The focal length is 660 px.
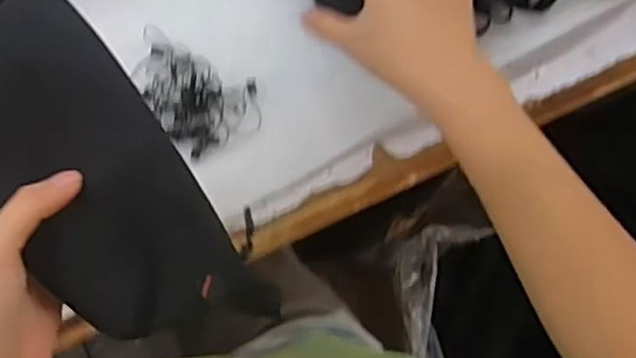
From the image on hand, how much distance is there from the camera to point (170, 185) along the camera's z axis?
1.097 feet

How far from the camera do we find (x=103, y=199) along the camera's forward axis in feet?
1.065

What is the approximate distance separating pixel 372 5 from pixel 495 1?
15.0 cm

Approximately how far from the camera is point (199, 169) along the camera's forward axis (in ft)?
1.614

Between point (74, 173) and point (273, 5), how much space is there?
0.827 feet

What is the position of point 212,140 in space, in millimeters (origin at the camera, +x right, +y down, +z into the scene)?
(-82, -29, 494)

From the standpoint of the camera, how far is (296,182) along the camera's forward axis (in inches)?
20.05

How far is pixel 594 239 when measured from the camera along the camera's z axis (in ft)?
1.295

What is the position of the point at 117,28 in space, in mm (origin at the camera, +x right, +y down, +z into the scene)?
(-155, -115, 489)

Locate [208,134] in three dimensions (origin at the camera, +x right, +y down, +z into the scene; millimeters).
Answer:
(-85, -34, 492)

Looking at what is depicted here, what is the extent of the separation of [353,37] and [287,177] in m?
0.127

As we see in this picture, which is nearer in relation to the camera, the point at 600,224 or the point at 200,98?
the point at 600,224

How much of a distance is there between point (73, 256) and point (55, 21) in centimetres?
11.9

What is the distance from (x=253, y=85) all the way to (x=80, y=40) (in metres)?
0.200

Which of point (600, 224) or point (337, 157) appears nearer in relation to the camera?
point (600, 224)

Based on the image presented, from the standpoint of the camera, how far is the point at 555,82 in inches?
22.73

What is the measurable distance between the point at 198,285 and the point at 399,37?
0.200m

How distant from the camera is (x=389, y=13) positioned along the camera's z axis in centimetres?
42.2

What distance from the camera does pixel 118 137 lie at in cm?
32.5

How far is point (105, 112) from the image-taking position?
0.322 metres
